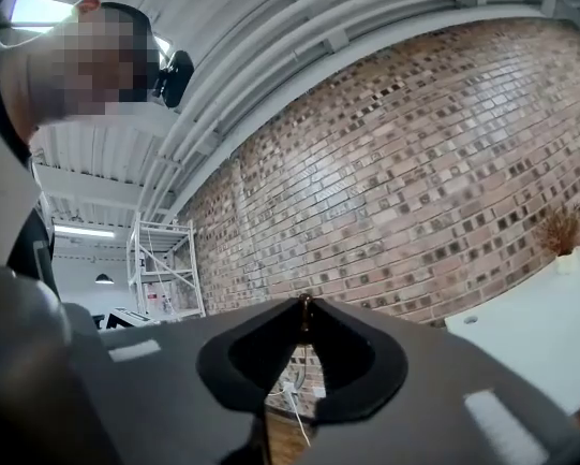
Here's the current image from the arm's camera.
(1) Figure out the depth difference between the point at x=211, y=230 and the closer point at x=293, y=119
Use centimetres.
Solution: 50.8 centimetres
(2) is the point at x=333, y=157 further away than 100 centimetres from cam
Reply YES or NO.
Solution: NO
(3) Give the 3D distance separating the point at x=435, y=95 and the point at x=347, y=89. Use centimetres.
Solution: 53.9 centimetres
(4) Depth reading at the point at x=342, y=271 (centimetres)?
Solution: 77.9 centimetres
